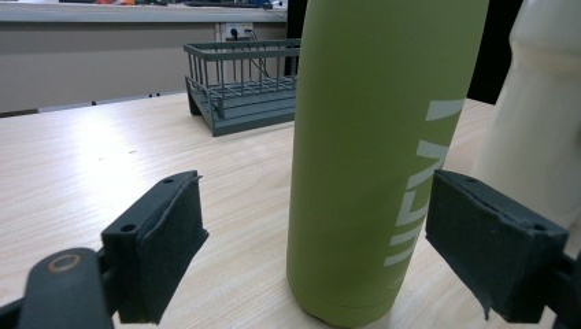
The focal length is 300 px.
The distance between the lens and the bottle at (x=377, y=158) is 10.9 cm.
Pixel (x=355, y=292) has a depth from the camera of 14.4 cm.
A string stretched from the bottle at (x=377, y=158) to pixel (x=355, y=292) would measure 7.4 cm.
The estimated distance from pixel (x=380, y=130) to pixel (x=530, y=137) is 17.0 cm.
When pixel (x=380, y=130) and pixel (x=252, y=185) are compared by camera distance, the farther is pixel (x=252, y=185).
The depth at pixel (x=530, y=137) is 20.6 cm.
